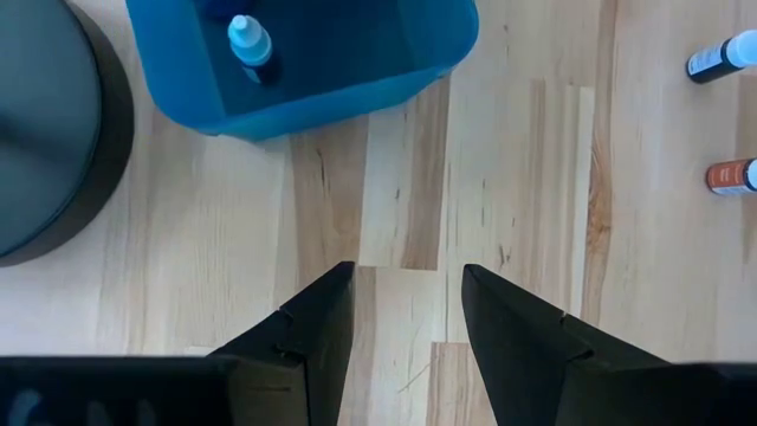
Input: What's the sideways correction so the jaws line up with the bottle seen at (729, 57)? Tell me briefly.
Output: About 18.0cm right, I think.
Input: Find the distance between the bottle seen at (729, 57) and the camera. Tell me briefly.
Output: Roughly 20.8cm.
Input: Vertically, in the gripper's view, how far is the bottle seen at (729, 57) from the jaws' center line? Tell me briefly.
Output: Around 6.6cm up, I think.
